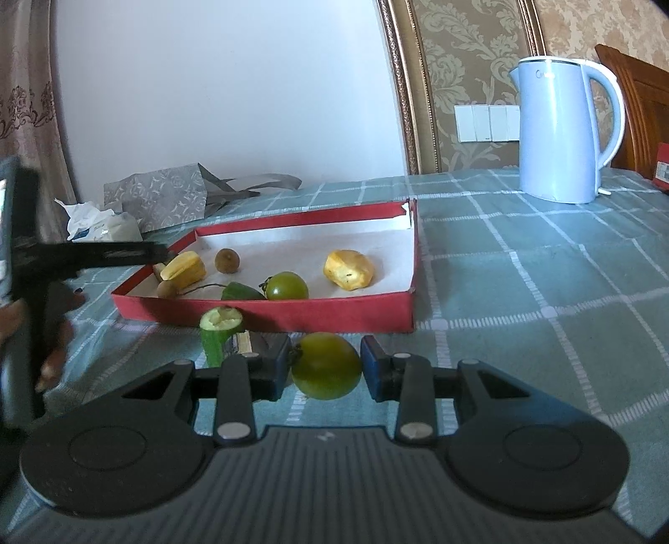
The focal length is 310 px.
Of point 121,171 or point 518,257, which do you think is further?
point 121,171

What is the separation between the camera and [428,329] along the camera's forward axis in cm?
21.2

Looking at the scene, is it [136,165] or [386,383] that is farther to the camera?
[136,165]

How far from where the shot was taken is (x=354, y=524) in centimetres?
3.4

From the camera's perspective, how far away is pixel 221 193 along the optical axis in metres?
0.651

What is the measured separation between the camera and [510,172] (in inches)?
21.48

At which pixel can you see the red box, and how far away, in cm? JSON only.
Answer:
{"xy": [293, 314], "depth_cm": 22.6}

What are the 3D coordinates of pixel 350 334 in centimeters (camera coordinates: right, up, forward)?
(1.7, -5.0, 22.4)

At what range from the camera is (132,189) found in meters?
0.585

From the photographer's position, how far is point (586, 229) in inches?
11.33

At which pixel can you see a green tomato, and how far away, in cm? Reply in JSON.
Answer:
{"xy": [326, 364], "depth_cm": 12.3}

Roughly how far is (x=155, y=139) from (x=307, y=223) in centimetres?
78.5

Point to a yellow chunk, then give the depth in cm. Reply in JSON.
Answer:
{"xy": [349, 270], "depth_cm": 26.7}

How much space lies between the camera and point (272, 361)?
0.097 metres

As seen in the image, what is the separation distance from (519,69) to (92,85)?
1317 mm

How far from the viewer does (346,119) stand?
0.754m

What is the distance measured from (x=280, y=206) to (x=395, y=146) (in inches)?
15.26

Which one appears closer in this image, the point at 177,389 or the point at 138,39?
the point at 177,389

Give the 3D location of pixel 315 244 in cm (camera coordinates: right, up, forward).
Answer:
(-1.3, 2.7, 37.5)

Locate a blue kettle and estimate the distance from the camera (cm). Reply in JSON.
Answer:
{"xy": [560, 130], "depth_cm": 34.0}

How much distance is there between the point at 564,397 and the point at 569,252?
196 mm
